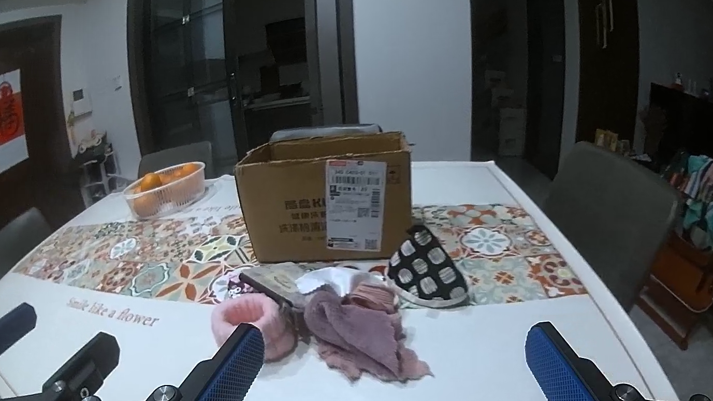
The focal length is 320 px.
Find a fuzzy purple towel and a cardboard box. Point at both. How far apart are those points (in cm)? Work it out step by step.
Fuzzy purple towel: at (356, 339), depth ≈ 26.8 cm
Cardboard box: at (299, 214), depth ≈ 40.5 cm
Gap across the image ≈ 14.8 cm
Depth gap = 40.5 - 26.8 = 13.7 cm
Straight-line distance = sqrt(gap across the image^2 + depth gap^2) = sqrt(14.8^2 + 13.7^2) = 20.2 cm
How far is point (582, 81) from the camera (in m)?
2.051
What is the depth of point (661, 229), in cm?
32.3
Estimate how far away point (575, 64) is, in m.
2.071
